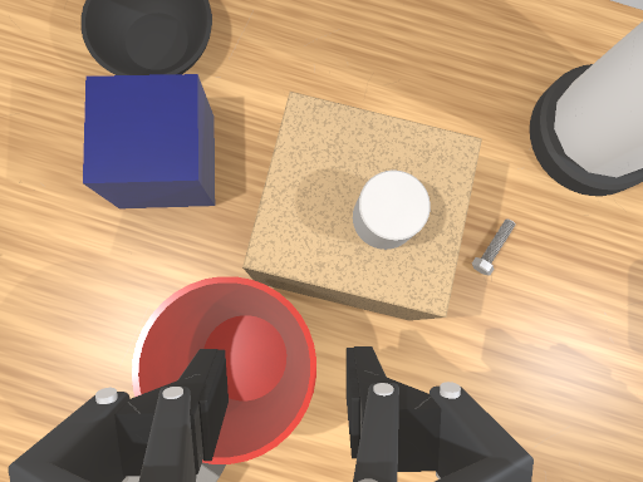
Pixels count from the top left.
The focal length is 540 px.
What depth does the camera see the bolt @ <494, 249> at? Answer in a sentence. The bolt @ <494, 249> appears at a camera distance of 358 millimetres.
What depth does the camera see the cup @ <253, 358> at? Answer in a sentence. The cup @ <253, 358> appears at a camera distance of 346 millimetres.
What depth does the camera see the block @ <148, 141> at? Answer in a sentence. The block @ <148, 141> appears at a camera distance of 305 millimetres.
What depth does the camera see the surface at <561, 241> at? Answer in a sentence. The surface at <561, 241> appears at a camera distance of 372 millimetres.
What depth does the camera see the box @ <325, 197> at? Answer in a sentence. The box @ <325, 197> appears at a camera distance of 275 millimetres.
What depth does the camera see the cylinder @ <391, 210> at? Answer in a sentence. The cylinder @ <391, 210> appears at a camera distance of 245 millimetres.
